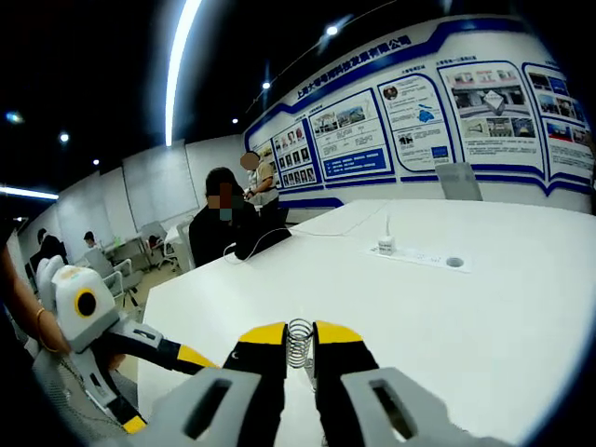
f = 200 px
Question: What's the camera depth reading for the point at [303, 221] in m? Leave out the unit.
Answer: 3.95

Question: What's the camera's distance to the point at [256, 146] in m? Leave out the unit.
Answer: 4.19

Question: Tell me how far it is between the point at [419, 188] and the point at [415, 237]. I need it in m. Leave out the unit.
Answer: 1.77

